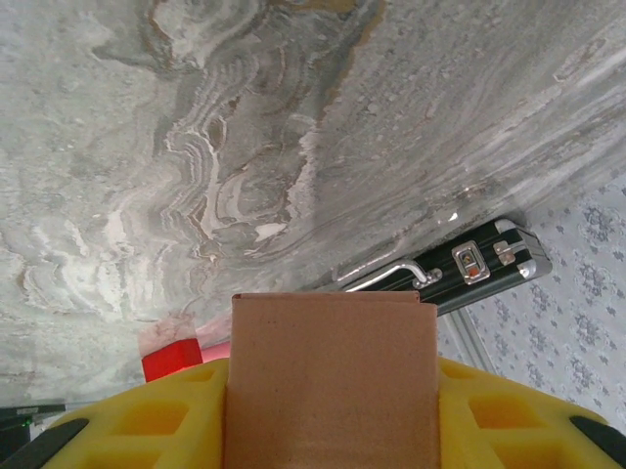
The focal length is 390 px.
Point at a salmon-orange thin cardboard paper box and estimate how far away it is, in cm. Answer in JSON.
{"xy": [331, 390], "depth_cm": 7.2}
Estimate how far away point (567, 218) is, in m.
0.547
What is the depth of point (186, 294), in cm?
26.6
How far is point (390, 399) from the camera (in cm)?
7.1
